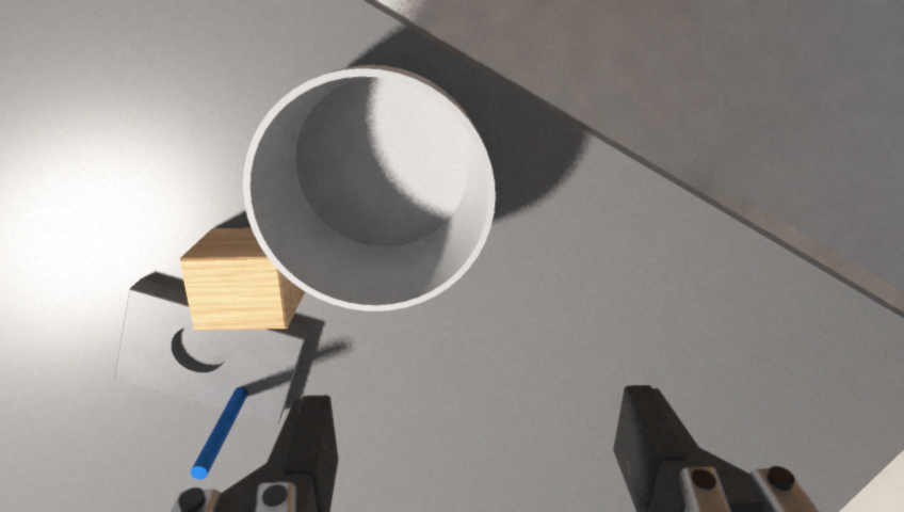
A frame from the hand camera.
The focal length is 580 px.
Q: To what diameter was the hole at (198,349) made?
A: 2.5 cm.
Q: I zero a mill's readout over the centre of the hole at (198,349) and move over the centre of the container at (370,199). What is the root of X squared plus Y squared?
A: 12.1 cm.
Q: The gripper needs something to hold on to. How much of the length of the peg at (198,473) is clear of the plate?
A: 5.3 cm.
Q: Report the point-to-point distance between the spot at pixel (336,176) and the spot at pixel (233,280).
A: 6.0 cm.
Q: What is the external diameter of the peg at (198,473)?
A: 0.7 cm.
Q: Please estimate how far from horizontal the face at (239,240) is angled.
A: 90°.
